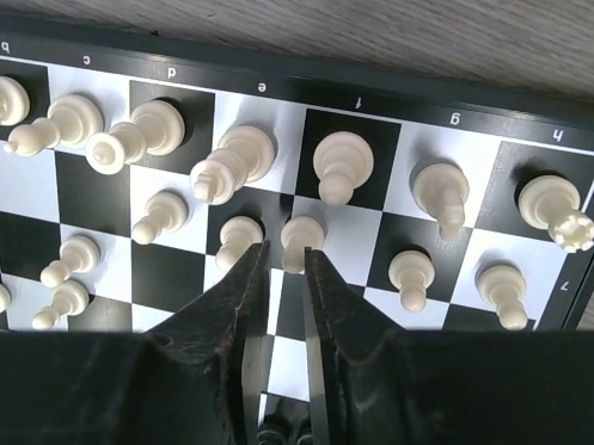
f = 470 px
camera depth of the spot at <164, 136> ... 155 mm.
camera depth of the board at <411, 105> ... 147 mm.
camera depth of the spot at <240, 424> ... 84 mm.
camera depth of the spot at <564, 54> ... 148 mm.
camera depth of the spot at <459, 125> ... 147 mm.
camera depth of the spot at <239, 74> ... 151 mm.
